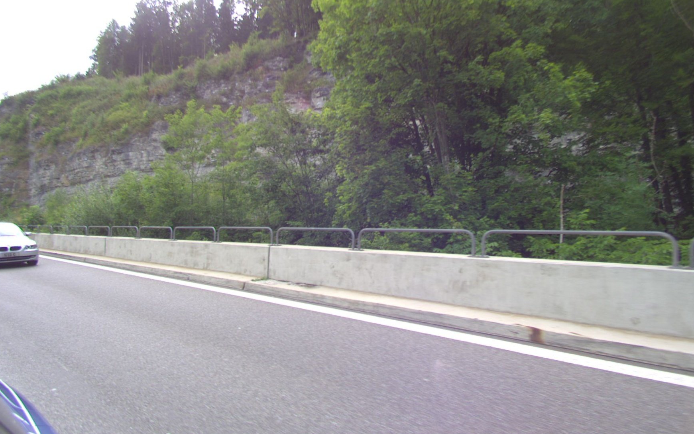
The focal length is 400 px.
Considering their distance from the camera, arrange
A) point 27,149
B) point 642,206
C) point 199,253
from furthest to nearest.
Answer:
point 27,149, point 642,206, point 199,253

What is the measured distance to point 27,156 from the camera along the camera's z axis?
62.6 m

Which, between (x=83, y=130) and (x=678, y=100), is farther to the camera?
(x=83, y=130)

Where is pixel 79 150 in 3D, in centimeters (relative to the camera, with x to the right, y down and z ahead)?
(-3694, -896, 5404)

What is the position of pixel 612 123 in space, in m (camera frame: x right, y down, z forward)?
(10.84, -3.71, 16.44)

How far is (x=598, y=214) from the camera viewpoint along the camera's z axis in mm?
13485

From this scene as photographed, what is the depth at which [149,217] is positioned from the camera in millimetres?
26225

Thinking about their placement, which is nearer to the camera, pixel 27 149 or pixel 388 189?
pixel 388 189

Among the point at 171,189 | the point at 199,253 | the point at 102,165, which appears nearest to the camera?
the point at 199,253

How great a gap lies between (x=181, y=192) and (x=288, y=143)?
1055 centimetres

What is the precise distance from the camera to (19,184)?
6032 centimetres

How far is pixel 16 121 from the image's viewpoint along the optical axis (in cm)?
6569

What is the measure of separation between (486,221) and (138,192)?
2650 cm

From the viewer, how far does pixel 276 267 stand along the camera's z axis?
8600 millimetres

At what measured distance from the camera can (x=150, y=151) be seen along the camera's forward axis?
5035cm

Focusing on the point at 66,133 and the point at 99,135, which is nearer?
the point at 99,135

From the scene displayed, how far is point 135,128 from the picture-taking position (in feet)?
173

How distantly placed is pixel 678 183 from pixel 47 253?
3092 cm

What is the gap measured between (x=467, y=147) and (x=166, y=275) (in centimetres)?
1541

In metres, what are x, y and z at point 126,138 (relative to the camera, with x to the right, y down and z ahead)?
(-28.84, -9.93, 51.24)

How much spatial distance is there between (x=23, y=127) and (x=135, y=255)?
7053 cm

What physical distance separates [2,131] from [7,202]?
1423cm

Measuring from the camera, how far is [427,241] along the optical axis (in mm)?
11596
